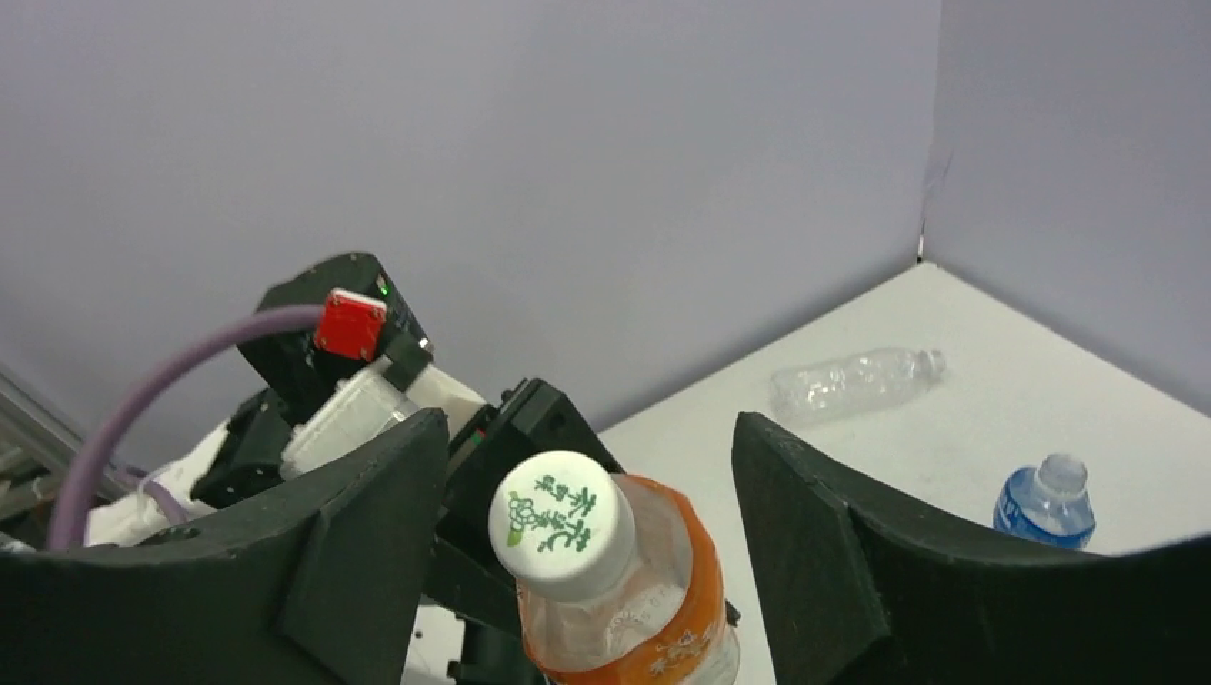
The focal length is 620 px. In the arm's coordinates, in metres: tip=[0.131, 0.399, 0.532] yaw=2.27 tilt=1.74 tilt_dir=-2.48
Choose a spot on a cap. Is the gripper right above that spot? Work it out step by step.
Cap: pixel (561, 517)
Going straight down, the gripper lands: below the image
Error right in the image ≈ -0.012 m
Error up in the image ≈ -0.012 m, ignoring height (the point only appears above the landing spot because of the viewpoint)
Image right, in the arm's axes = (cos(yaw), sin(yaw)) = (cos(2.27), sin(2.27)) = (-0.644, 0.765)
Image up, in the arm's axes = (-sin(yaw), cos(yaw)) = (-0.765, -0.644)
Move = error right · image right + error up · image up = -0.012 · (-0.644, 0.765) + (-0.012) · (-0.765, -0.644) = (0.017, -0.001) m
Goal = tip + move = (0.131, 0.399) + (0.017, -0.001) = (0.148, 0.398) m
Distance to move = √(0.017² + (-0.001)²) = 0.017 m
Lined up (within 0.02 m)? 0.017 < 0.02, so yes
